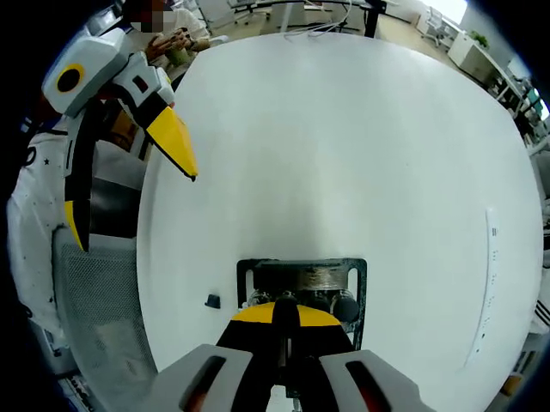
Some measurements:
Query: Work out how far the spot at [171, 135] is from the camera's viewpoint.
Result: 3.3 inches
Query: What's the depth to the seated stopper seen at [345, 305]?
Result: 4.6 inches
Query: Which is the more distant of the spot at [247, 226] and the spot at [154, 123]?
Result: the spot at [247, 226]
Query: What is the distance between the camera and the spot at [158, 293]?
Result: 7.9 inches
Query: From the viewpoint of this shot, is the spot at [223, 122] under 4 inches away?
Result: no
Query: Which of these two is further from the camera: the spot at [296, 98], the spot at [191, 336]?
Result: the spot at [296, 98]
